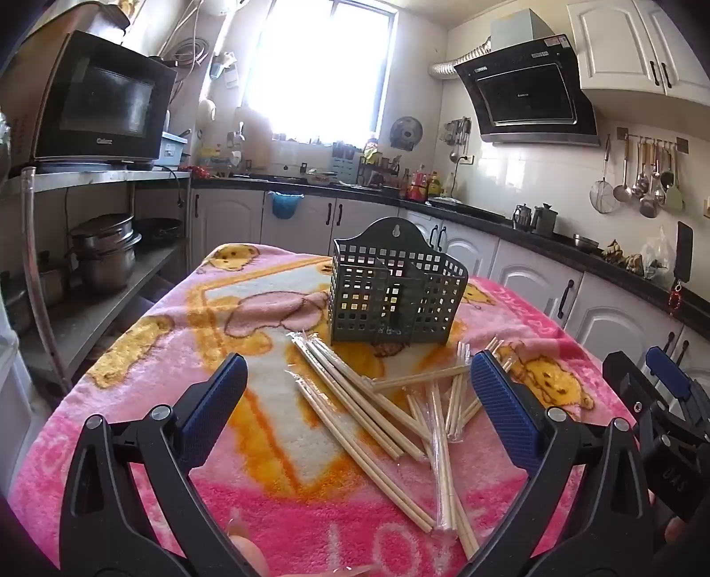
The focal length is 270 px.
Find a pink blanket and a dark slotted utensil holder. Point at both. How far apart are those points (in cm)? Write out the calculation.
Pink blanket: at (277, 472), depth ≈ 16.2 cm
Dark slotted utensil holder: at (395, 289), depth ≈ 34.9 cm
Difference across the image ≈ 17.2 cm
Depth difference = 34.9 - 16.2 = 18.7 cm
Straight-line distance = √(difference across the image² + depth difference²) = √(17.2² + 18.7²) = 25.4 cm
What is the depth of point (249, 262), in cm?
60.2
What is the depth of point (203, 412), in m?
0.07
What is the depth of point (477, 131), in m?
1.67
